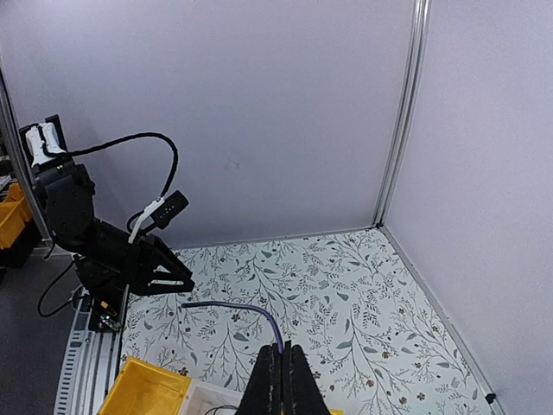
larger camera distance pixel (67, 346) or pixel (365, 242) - pixel (365, 242)
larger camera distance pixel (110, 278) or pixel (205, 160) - pixel (205, 160)
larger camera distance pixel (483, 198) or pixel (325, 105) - pixel (325, 105)
